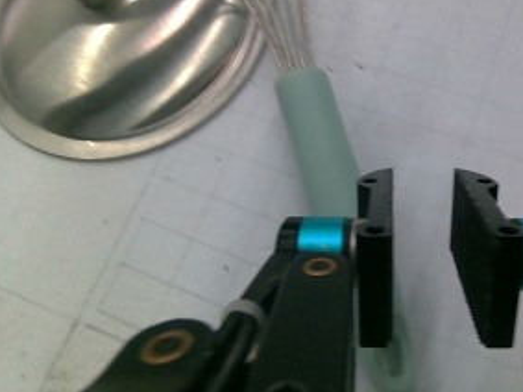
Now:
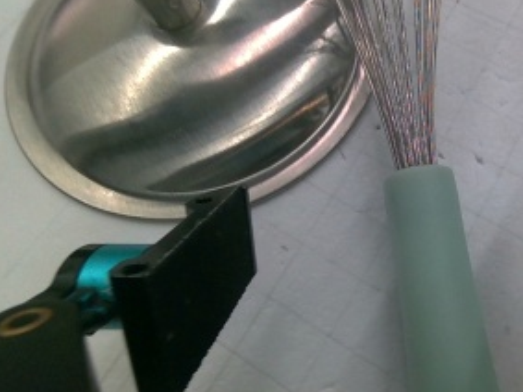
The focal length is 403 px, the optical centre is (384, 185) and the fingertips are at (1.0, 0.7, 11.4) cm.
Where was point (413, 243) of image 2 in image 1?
[298, 127]
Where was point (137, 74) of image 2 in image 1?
[87, 55]
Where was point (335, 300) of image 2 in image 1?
[261, 189]
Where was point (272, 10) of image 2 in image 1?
out of view
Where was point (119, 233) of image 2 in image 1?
[92, 173]
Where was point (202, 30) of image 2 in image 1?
[124, 6]
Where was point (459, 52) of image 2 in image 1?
out of view
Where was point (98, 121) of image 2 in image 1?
[66, 95]
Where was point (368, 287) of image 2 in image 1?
[285, 175]
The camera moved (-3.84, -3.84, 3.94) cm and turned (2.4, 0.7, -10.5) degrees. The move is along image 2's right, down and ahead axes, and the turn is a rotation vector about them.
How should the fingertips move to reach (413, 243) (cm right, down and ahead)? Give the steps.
Match in image 1: (298, 127)
Lens distortion: small
With the camera's turn undone = (298, 127) rotated by (-2.4, -0.7, 10.5) degrees = (304, 129)
Parallax in y = 129 - 243 = -114 px
Pixels from centre = 129 - 185 = -56 px
Depth = (focal length · move down - pixels from centre · move ahead) / parallax = (403 · (-3.84) - (-56) · 3.94) / (-114) = (-1547.52 - (-220.64)) / (-114) = -1326.88 / (-114) = 11.6 cm
Right of the camera = (x - centre x) · depth / focal length = (413 - 384) · 11.6 / 403 = 0.8 cm
Down from the camera = (y - centre y) · depth / focal length = (243 - 185) · 11.6 / 403 = 1.7 cm
From the fingertips = (right, down, depth) - fingertips = (0.8, 1.7, 11.6) - (1.0, 0.7, 11.4) = (-0.2, 1.0, 0.2) cm
Between the fingers? maybe
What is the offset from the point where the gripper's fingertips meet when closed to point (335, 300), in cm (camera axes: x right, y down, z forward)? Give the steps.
Match in image 1: (261, 189)
Lens distortion: small
With the camera's turn undone = (261, 189) rotated by (-2.4, -0.7, 10.5) degrees = (255, 183)
Parallax in y = 183 - 300 = -117 px
Pixels from centre = 183 - 185 = -2 px
Depth = (focal length · move down - pixels from centre · move ahead) / parallax = (403 · (-3.84) - (-2) · 3.94) / (-117) = (-1547.52 - (-7.88)) / (-117) = -1539.64 / (-117) = 13.2 cm
Right of the camera = (x - centre x) · depth / focal length = (335 - 384) · 13.2 / 403 = -1.6 cm
Down from the camera = (y - centre y) · depth / focal length = (300 - 185) · 13.2 / 403 = 3.8 cm
From the fingertips = (right, down, depth) - fingertips = (-1.6, 3.8, 13.2) - (1.0, 0.7, 11.4) = (-2.6, 3.1, 1.8) cm
Between the fingers? no
